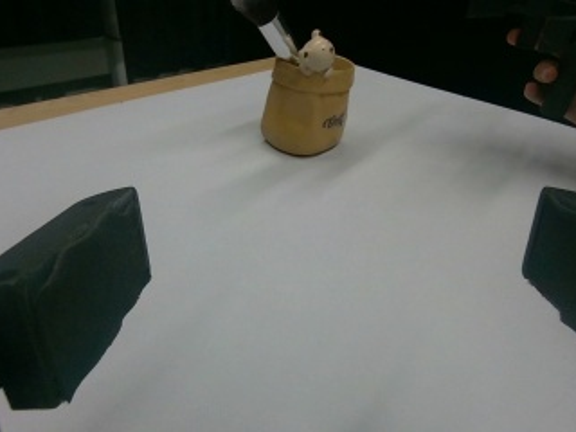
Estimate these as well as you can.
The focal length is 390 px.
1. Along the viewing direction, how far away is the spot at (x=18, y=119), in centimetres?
Approximately 42 centimetres
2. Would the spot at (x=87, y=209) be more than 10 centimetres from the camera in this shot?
Nope
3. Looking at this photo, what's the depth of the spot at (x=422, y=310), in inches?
Approximately 9 inches
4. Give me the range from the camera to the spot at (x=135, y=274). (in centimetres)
Approximately 8 centimetres
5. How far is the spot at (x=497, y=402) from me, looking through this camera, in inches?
Approximately 7 inches
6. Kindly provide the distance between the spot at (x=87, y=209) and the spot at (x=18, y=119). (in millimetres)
Approximately 429 millimetres
